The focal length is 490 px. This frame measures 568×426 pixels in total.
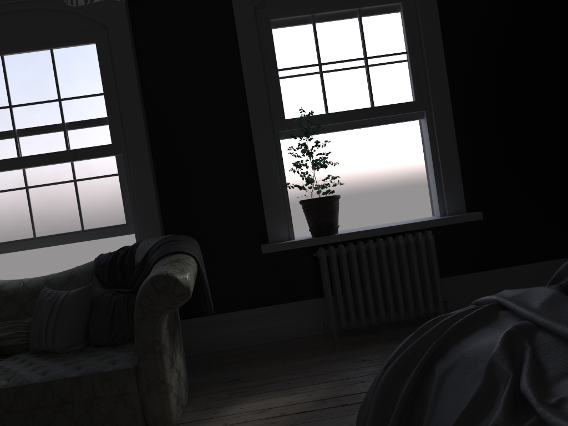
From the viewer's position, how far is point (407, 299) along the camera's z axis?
4368 mm

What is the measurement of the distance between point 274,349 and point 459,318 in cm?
252

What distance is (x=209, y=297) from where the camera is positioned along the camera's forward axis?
10.7 feet

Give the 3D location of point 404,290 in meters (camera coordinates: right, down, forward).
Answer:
(1.07, 0.61, 4.38)

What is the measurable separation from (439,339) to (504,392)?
0.55m

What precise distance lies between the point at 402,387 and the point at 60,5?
4.22 metres

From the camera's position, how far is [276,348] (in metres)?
4.31

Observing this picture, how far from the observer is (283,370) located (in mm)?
3712

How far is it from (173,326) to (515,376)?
2.23 m

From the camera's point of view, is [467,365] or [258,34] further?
[258,34]

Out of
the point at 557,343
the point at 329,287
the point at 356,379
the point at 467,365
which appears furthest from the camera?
the point at 329,287

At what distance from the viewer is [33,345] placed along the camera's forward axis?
350 centimetres

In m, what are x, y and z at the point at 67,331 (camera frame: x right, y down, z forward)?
(-1.49, 0.75, 3.39)

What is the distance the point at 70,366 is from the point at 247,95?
2.64 metres

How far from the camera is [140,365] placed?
2874 mm

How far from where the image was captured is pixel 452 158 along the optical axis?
4.51 metres

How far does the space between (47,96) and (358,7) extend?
2894 mm

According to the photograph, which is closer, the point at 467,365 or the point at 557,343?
the point at 557,343

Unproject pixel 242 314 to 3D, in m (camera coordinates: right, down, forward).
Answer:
(-0.38, 0.85, 4.55)

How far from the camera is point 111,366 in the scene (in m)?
2.94

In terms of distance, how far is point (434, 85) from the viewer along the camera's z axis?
14.7 feet

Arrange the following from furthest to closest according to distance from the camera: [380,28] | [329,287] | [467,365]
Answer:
1. [380,28]
2. [329,287]
3. [467,365]
